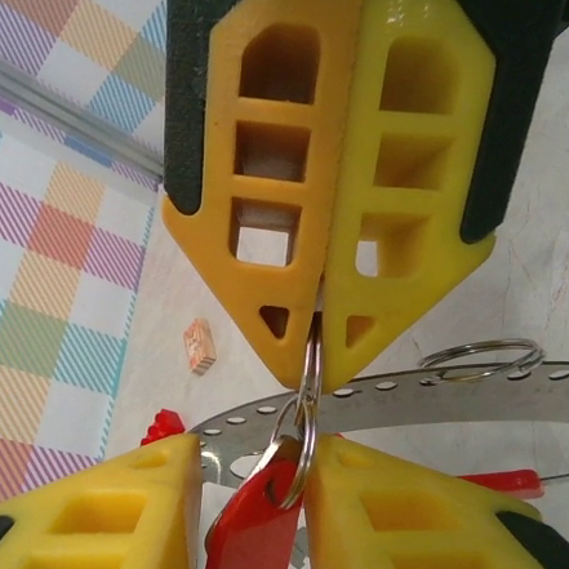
Looking at the gripper, is the small wooden block located at (200, 352) off to its left or its right?
A) left
B) right
Answer: A
Along the gripper's pointing direction, how far is the fingertip plane from the small wooden block located at (200, 352)?
A) 211 millimetres
B) 373 millimetres
Answer: B
